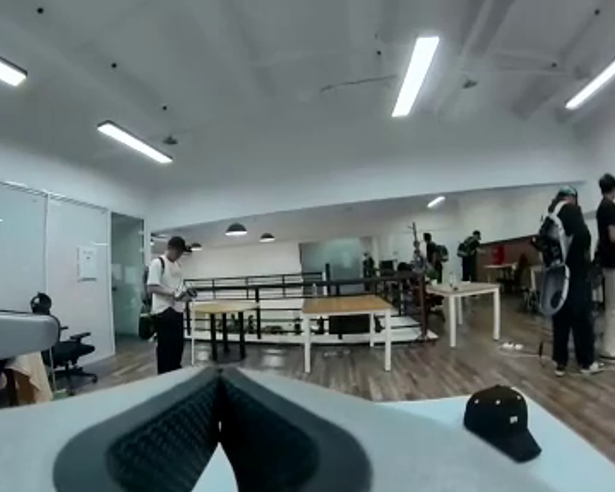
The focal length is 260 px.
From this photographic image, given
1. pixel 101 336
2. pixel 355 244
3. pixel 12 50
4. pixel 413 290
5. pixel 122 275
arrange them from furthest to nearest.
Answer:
1. pixel 355 244
2. pixel 413 290
3. pixel 122 275
4. pixel 101 336
5. pixel 12 50

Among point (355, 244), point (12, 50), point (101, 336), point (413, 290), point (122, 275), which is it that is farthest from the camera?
point (355, 244)

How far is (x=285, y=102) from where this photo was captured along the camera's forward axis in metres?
3.633

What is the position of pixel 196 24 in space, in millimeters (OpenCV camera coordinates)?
(-960, -2284, 1956)

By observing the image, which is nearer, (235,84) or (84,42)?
(84,42)

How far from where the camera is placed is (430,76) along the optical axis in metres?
3.285

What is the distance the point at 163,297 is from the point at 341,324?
9.987ft

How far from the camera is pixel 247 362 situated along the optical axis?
126.15 inches

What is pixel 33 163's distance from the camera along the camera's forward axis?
6.193 ft

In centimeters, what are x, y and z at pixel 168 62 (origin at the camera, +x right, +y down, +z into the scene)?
(-147.8, -220.1, 231.7)

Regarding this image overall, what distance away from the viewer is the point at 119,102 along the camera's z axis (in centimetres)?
257.4

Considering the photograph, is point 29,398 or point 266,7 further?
point 266,7

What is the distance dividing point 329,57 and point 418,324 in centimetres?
412.2

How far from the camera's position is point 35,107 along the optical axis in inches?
71.43

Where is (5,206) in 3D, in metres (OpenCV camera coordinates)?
(-3.224, -0.440, 1.545)

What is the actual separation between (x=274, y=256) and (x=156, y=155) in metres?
4.386

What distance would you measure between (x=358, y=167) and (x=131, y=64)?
3.544 meters

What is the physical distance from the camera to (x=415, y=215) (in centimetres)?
688.2

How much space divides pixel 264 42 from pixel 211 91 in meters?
1.071

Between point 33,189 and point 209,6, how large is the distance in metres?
2.940

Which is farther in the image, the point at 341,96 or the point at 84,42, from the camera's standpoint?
the point at 341,96

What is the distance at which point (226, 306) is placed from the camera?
11.291ft

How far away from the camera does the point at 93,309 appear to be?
2.759 meters
